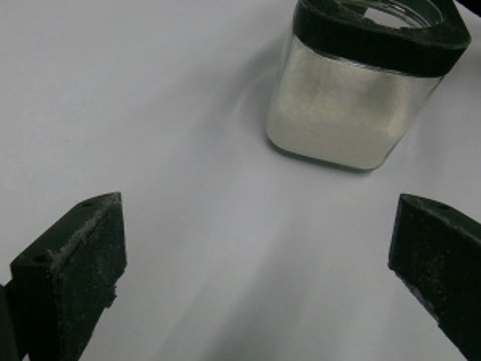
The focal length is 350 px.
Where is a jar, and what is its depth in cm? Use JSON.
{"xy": [359, 88], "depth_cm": 16.0}
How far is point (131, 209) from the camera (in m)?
0.17
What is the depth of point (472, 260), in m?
0.07
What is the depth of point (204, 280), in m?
0.15
